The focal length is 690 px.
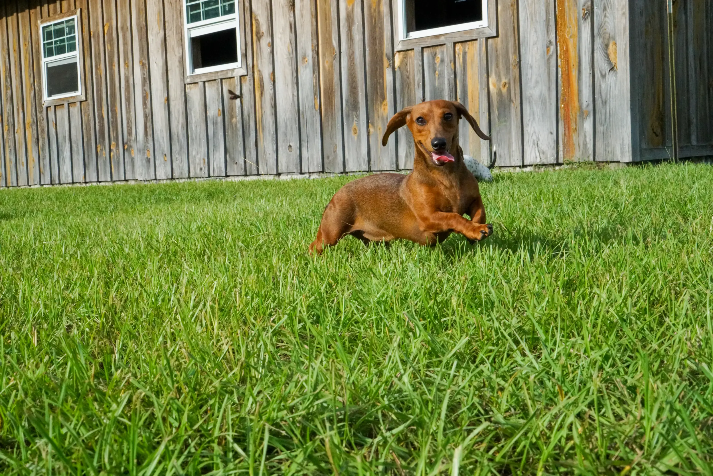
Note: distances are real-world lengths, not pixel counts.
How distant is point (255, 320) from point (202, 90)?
8.38 metres

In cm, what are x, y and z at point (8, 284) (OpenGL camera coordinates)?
(-135, -18, -268)

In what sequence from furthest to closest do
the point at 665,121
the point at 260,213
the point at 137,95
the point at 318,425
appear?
the point at 137,95
the point at 665,121
the point at 260,213
the point at 318,425

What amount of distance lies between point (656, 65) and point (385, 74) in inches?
117

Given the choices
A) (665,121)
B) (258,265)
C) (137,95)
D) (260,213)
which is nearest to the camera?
(258,265)

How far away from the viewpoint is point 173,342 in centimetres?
182

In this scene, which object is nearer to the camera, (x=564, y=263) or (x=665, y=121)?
(x=564, y=263)

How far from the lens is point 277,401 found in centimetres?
134

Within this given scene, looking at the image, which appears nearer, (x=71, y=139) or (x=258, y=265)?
(x=258, y=265)

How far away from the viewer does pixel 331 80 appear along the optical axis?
8711mm

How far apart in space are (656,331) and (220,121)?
8.71 metres

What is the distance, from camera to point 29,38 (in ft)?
39.5

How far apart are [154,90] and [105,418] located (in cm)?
979

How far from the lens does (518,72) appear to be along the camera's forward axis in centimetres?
736

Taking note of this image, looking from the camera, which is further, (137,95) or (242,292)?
(137,95)

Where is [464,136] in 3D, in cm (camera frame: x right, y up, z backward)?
(123, 116, -790)

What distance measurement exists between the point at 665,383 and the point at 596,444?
0.29 meters

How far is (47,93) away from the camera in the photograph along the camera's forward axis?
1184cm

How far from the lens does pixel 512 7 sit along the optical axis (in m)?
7.30

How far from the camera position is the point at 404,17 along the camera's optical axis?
314 inches

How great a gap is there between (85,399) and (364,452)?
63 centimetres

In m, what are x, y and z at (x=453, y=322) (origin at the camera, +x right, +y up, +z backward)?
(0.27, -0.23, -1.92)

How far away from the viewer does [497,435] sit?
1.27 metres
